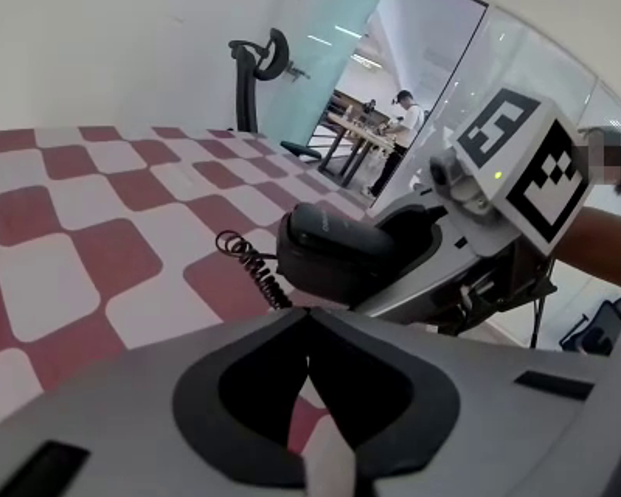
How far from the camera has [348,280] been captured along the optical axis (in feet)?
0.525

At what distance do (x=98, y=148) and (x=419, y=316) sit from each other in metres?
0.432

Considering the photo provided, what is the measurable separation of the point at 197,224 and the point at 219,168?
0.533 ft

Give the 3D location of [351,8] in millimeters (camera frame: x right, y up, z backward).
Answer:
(328, 1735, -1150)

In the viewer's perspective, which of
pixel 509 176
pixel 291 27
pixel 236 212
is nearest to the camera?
pixel 509 176

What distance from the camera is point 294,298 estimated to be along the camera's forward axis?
0.252 m

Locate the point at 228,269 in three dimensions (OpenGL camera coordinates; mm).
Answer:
(-84, -23, -239)

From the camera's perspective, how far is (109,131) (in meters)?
0.285

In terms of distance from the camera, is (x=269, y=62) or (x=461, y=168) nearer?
(x=461, y=168)

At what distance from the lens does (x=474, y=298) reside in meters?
0.142

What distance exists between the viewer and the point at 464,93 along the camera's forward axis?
142.4 centimetres

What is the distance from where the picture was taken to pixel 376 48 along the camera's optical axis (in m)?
1.872

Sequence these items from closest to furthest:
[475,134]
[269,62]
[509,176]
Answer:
[509,176] → [475,134] → [269,62]

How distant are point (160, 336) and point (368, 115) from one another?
2.901 metres

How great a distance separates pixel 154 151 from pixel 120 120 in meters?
0.704

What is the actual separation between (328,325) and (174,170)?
331 millimetres

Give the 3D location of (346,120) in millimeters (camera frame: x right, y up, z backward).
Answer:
(469, 1571, -2597)

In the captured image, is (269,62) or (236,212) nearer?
(236,212)

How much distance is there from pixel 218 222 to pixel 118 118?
0.876m

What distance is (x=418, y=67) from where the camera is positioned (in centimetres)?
169.7

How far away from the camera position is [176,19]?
0.540 m

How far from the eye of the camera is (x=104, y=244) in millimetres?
179

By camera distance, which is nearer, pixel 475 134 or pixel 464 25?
pixel 475 134
